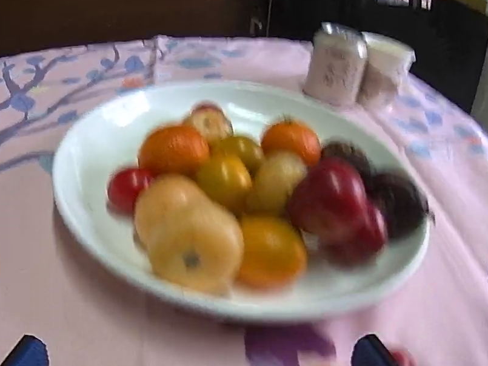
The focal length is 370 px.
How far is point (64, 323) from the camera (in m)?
0.181
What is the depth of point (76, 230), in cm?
17.7
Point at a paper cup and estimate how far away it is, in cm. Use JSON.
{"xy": [391, 59], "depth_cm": 36.1}
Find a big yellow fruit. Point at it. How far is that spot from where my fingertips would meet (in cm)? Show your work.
Where the fingertips would meet: at (197, 333), depth ≈ 13.1 cm
Big yellow fruit: at (196, 250), depth ≈ 15.9 cm
Forward = object depth - fingertip depth = 15.9 - 13.1 = 2.8 cm
Right of the fingertips ≈ -0.1 cm
Down from the fingertips ≈ -2.8 cm
Distance = √(forward² + right² + down²) = √(2.8² + (-0.1)² + (-2.8)²) = 4.0 cm
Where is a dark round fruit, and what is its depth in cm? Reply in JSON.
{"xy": [404, 207], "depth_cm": 20.6}
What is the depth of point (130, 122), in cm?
29.0
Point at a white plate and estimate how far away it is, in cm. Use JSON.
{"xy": [105, 141], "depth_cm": 26.7}
